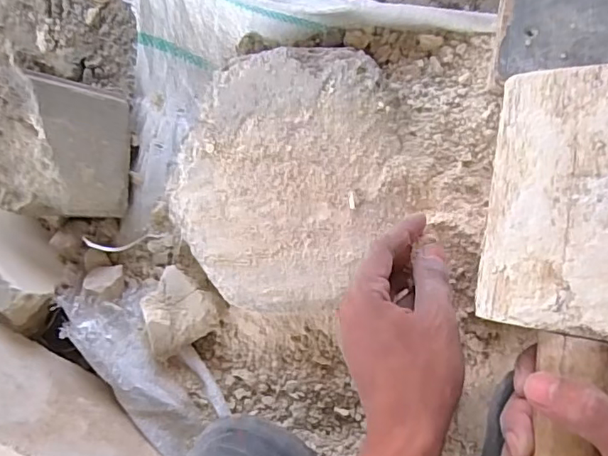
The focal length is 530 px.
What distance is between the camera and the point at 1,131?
400 millimetres

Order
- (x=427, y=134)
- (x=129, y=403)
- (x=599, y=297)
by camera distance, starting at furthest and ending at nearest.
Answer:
(x=129, y=403)
(x=427, y=134)
(x=599, y=297)

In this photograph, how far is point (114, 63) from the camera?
485 millimetres

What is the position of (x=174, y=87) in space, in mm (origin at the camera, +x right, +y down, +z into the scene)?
(-110, -120, 455)

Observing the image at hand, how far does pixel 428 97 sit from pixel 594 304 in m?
0.205

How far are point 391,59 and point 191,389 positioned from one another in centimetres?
31.5

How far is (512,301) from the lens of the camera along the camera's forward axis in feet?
0.916

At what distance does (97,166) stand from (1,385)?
6.99 inches

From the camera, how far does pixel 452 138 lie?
39.1 cm

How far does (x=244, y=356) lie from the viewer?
1.468 feet

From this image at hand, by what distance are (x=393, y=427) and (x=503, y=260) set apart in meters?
0.106

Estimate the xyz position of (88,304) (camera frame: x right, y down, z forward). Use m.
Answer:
(-0.178, 0.063, 0.441)

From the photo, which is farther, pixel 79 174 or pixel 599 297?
pixel 79 174

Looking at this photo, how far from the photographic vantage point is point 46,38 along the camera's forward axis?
49.3cm

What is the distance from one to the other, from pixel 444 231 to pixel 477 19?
163 mm

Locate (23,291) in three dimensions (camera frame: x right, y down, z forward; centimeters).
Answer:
(-21.7, 4.9, 41.3)

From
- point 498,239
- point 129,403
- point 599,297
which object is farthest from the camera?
point 129,403

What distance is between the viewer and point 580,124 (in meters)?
0.275

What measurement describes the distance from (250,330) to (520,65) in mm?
285

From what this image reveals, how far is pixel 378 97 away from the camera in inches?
14.94

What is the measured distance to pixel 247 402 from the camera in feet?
1.467

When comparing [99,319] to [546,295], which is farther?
[99,319]
